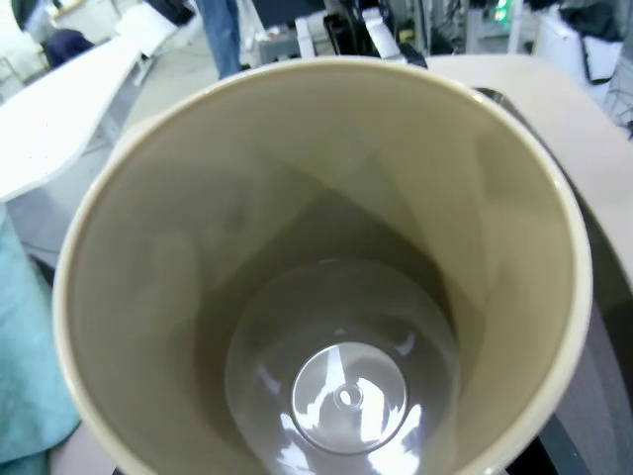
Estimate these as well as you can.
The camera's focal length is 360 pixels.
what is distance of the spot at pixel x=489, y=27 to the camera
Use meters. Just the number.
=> 2.148
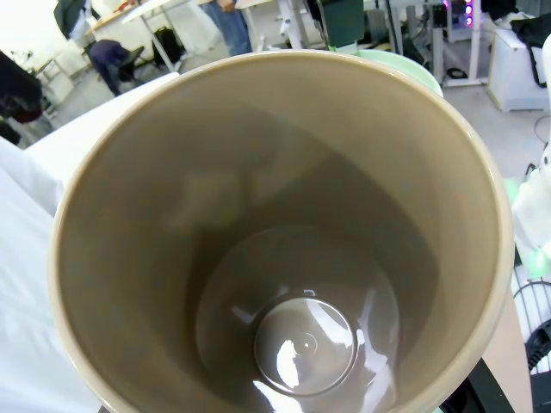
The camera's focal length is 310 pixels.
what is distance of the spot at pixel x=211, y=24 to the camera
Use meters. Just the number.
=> 3.050
